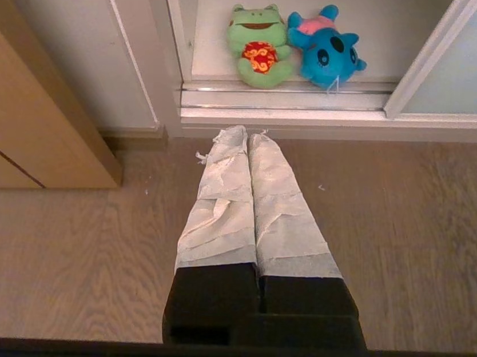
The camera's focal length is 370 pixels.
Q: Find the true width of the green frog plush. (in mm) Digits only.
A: 113
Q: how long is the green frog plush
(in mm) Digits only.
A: 166
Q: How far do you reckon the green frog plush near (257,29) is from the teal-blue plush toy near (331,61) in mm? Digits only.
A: 159
